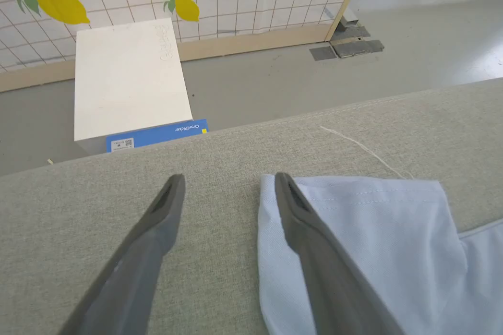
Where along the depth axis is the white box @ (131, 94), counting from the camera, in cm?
47.2

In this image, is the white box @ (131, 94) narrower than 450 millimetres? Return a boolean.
true

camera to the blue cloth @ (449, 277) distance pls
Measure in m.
0.148

